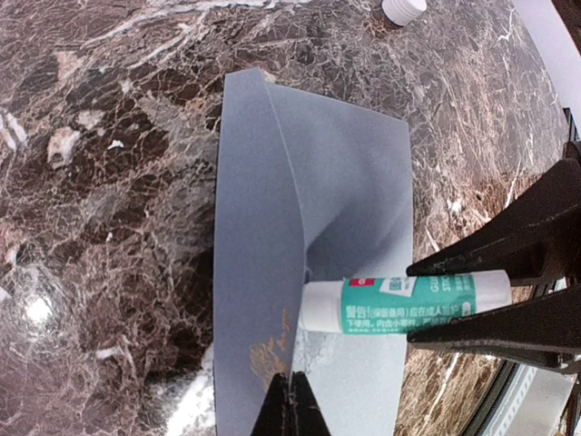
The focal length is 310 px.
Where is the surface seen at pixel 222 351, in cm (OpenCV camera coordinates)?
(-2.4, 5.3, 11.7)

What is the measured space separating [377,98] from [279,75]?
0.061m

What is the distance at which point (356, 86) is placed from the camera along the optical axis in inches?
6.21

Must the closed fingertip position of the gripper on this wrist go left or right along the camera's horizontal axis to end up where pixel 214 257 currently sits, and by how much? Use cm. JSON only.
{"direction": "left", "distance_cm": 2.9}

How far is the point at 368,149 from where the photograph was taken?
158mm

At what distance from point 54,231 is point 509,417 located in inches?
17.28

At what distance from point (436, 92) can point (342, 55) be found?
0.083m

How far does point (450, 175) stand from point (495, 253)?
0.113 metres

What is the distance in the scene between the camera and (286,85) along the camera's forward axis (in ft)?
0.456

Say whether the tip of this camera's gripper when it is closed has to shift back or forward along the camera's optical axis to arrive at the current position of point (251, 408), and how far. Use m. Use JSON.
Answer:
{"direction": "forward", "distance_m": 0.021}

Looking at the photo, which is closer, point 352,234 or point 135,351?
point 135,351

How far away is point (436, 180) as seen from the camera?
0.182 m

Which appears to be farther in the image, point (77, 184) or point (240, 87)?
point (240, 87)

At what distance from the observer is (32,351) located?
0.087 meters

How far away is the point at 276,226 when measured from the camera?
116 millimetres

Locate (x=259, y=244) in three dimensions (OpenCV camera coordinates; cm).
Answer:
(-0.9, 1.0, 11.6)

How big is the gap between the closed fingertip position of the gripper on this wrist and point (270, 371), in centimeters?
1.3

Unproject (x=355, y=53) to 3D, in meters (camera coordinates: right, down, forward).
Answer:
(0.042, -0.096, 0.159)

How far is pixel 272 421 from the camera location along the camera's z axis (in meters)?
0.065

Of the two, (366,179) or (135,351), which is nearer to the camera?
(135,351)

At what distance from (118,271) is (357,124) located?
132mm

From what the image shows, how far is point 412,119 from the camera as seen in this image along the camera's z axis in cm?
17.6

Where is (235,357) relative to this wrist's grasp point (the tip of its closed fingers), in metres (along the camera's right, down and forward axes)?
(-0.021, 0.001, 0.022)

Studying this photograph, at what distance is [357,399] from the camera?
5.87 inches

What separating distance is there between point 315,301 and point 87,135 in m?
0.111
